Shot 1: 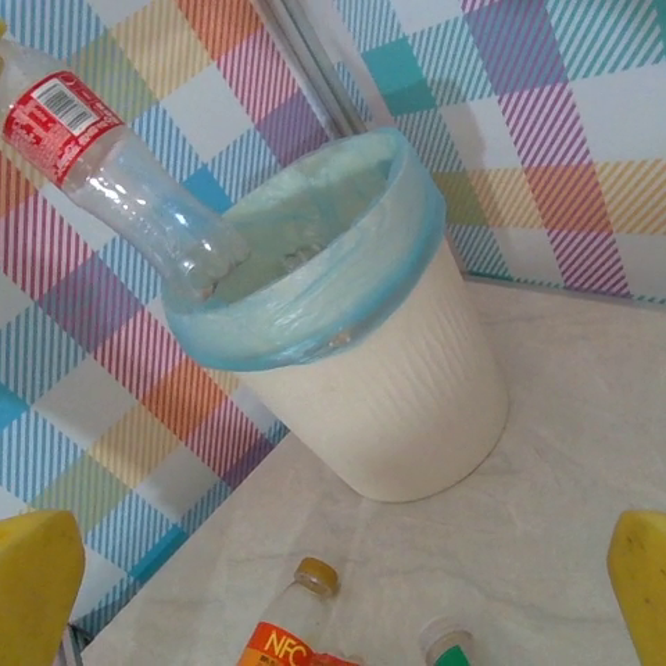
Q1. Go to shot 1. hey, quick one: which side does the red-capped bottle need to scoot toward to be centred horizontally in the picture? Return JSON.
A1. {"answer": "right"}

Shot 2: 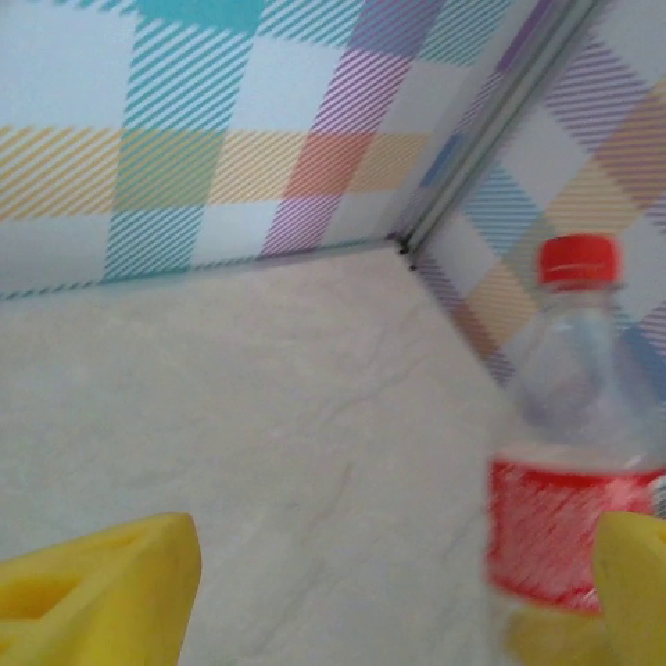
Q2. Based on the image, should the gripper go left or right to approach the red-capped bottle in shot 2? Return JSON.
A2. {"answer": "right"}

